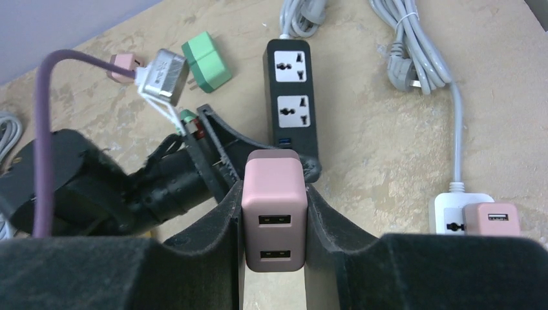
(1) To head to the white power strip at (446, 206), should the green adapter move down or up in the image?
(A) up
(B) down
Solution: B
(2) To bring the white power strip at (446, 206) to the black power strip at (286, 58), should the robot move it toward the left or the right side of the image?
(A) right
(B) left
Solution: B
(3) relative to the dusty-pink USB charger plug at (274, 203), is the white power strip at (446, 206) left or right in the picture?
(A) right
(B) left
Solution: A
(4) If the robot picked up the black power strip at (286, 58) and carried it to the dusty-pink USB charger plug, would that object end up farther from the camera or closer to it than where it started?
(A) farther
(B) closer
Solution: B
